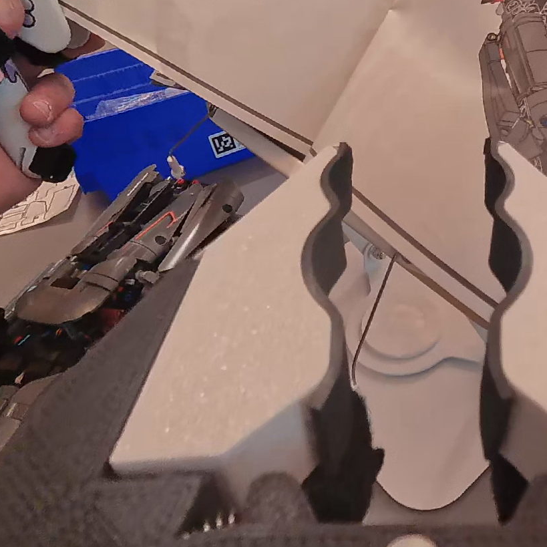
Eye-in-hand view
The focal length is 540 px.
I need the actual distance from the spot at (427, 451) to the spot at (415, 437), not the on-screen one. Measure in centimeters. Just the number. 1.2
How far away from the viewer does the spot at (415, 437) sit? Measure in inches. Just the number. 13.4
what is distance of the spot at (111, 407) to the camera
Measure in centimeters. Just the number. 7.9
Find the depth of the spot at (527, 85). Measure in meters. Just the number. 0.163
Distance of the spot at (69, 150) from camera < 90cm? Yes.
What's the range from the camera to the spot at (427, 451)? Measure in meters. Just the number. 0.330
